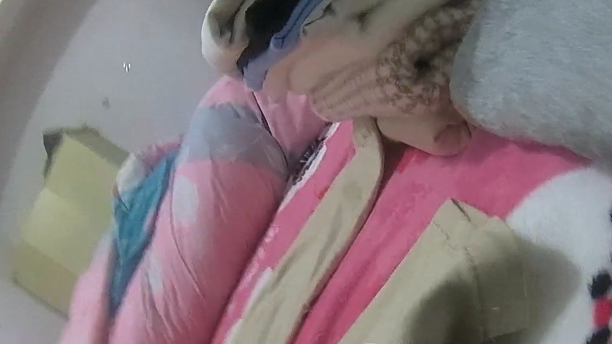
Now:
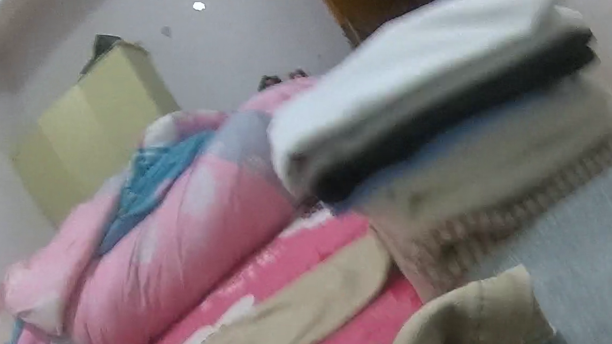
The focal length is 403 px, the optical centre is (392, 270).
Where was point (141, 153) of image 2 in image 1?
[119, 199]
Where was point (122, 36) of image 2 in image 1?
[67, 123]
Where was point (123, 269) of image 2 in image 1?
[139, 308]
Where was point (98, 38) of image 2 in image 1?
[45, 137]
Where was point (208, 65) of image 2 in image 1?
[158, 114]
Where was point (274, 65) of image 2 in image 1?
hidden
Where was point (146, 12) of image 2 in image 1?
[79, 94]
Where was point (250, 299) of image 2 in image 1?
[267, 273]
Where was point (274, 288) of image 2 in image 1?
[286, 249]
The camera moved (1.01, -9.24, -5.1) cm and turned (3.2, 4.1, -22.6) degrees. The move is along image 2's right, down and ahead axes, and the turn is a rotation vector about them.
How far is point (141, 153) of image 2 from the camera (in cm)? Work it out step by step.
In image 1: (119, 199)
Lens distortion: too large to triangulate
Estimated depth ≈ 83.2 cm
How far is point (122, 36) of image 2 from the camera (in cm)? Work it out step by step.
In image 1: (67, 123)
Lens distortion: too large to triangulate
Estimated depth ≈ 186.2 cm
